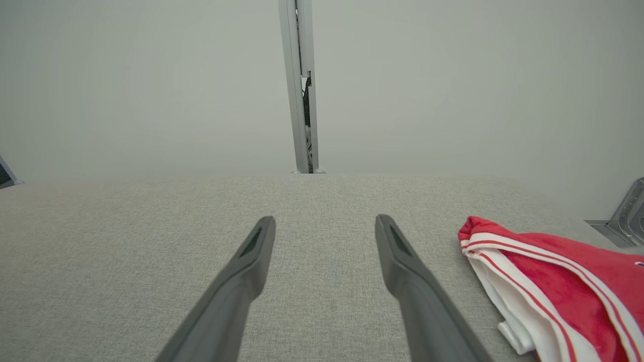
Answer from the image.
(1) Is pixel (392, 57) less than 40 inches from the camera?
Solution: Yes
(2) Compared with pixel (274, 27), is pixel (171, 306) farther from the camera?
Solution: No
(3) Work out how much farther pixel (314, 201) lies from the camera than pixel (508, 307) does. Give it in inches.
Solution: 6.4 inches
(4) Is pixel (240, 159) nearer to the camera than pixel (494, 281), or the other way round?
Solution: Pixel (494, 281)
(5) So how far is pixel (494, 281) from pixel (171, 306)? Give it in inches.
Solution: 10.6 inches
